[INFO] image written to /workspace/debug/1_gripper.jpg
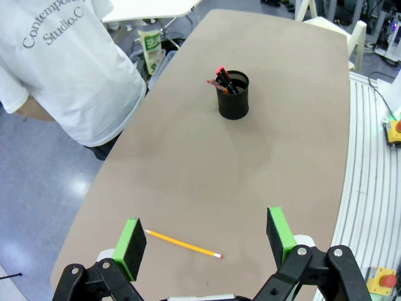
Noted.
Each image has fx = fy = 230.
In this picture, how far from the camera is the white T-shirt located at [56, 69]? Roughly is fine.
51 centimetres
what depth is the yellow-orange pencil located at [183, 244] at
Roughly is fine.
46 centimetres
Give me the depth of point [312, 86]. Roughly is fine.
61 centimetres
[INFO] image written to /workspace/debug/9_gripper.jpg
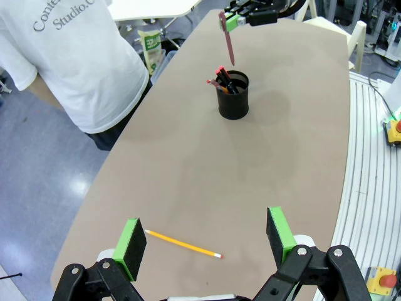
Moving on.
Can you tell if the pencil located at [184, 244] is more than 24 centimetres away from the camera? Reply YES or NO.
YES
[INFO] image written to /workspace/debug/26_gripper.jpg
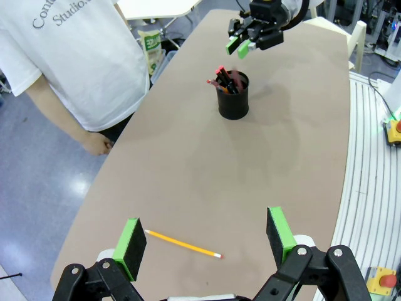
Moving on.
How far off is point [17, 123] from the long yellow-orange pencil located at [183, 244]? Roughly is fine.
309 centimetres
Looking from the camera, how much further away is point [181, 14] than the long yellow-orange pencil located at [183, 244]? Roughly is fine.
45 centimetres
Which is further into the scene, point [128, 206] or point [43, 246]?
point [43, 246]
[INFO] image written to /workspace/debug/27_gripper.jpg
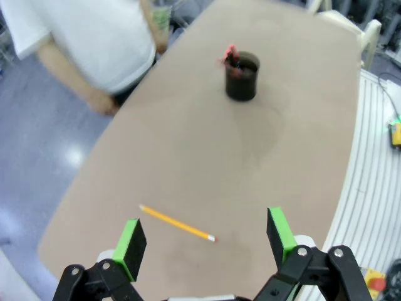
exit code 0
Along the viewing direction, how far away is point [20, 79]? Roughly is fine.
226 centimetres
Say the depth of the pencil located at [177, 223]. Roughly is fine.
46 centimetres
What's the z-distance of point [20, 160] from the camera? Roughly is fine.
174 centimetres
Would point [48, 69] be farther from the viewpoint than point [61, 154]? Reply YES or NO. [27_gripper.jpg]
NO
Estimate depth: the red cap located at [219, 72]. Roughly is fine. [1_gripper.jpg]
53 centimetres
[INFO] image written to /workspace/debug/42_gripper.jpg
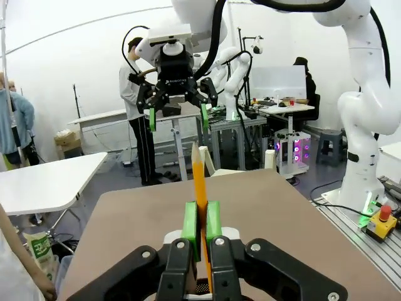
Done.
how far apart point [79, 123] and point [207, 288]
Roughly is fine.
359 centimetres
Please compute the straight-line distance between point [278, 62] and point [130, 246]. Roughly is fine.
415 centimetres
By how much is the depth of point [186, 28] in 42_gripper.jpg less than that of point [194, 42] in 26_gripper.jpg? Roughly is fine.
42 centimetres
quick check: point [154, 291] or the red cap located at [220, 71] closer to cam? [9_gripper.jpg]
point [154, 291]
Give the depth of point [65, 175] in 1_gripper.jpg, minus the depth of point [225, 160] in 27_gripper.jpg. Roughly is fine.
126 centimetres
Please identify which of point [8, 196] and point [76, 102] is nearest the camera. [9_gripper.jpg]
point [76, 102]
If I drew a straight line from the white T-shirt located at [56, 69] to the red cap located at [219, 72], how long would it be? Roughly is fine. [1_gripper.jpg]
45 centimetres
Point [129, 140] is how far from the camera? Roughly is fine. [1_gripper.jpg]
62 centimetres
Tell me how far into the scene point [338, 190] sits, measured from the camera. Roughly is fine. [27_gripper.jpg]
45 centimetres
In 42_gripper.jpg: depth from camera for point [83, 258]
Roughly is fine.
42 centimetres
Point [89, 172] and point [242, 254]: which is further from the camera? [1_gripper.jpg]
point [89, 172]
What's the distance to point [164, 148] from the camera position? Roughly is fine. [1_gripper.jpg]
59 centimetres
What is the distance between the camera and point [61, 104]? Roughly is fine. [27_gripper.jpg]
193 centimetres
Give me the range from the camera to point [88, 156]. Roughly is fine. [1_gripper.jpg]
180 centimetres
